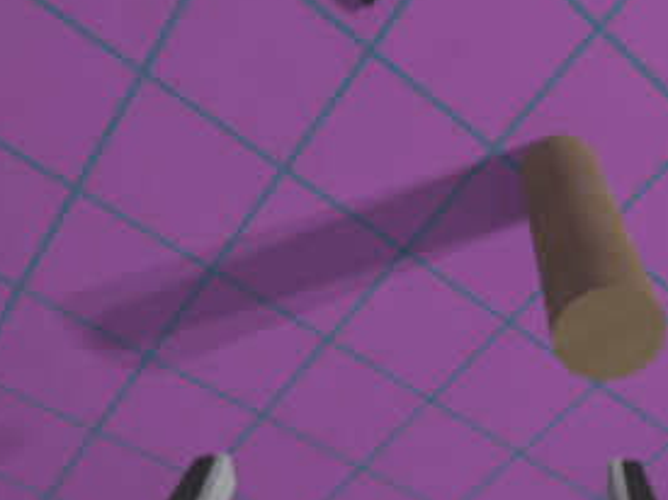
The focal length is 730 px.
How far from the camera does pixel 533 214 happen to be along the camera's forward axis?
0.564 feet

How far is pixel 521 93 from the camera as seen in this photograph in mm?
193

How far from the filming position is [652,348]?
13.1cm

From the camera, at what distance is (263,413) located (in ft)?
0.847

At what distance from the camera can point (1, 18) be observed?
0.206m

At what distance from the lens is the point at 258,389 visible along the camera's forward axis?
0.831 ft

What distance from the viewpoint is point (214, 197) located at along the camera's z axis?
0.221 metres
